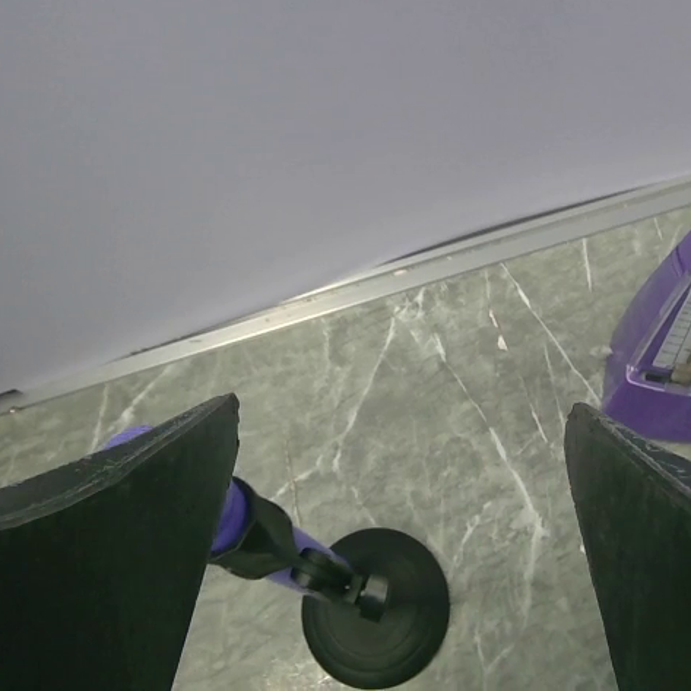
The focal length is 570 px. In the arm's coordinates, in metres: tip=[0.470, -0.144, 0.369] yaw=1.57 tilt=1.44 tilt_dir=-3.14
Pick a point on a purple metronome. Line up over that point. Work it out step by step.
Purple metronome: pixel (680, 336)
Spot straight below the gripper: (454, 603)
Gap right in the image ≈ 0.170 m
Gap up in the image ≈ 0.158 m
Image right, in the arm's axes = (cos(yaw), sin(yaw)) = (cos(1.57), sin(1.57)) = (0.001, 1.000)
Image up, in the arm's axes = (-sin(yaw), cos(yaw)) = (-1.000, 0.001)
Move = gap right * image right + gap up * image up = 0.170 * (0.001, 1.000) + 0.158 * (-1.000, 0.001) = (-0.158, 0.170) m
New position = tip + move = (0.470, -0.144) + (-0.158, 0.170) = (0.312, 0.026) m
Length of the move = sqrt((-0.158)^2 + 0.170^2) = 0.232 m
Lined up before moving (within 0.02 m)? 0.232 >= 0.02, so no
